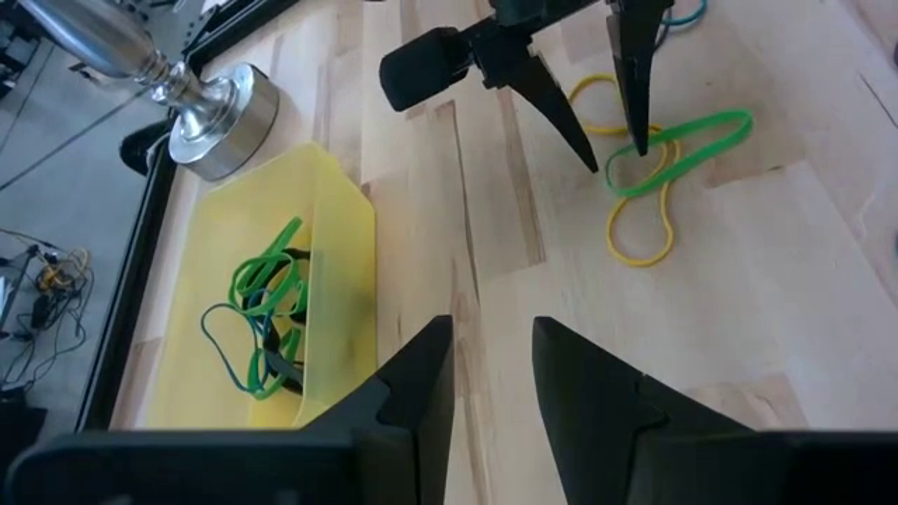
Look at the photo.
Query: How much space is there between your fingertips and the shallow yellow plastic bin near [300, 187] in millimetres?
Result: 267
